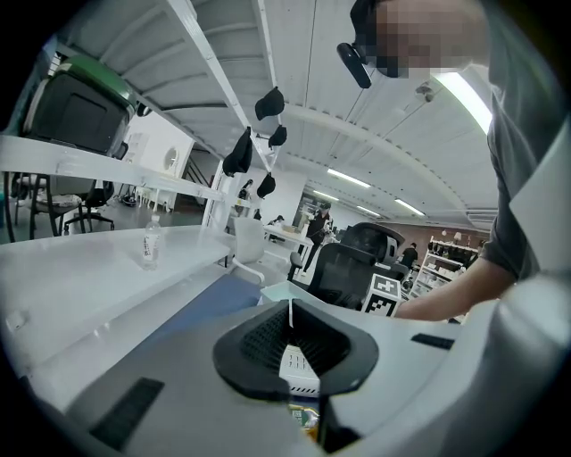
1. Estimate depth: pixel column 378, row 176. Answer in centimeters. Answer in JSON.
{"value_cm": 303.9}
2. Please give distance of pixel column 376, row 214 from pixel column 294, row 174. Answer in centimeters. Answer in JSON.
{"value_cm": 317.4}
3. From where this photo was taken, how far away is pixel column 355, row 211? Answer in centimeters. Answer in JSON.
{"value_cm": 440.1}
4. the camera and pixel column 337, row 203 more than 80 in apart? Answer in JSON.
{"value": true}
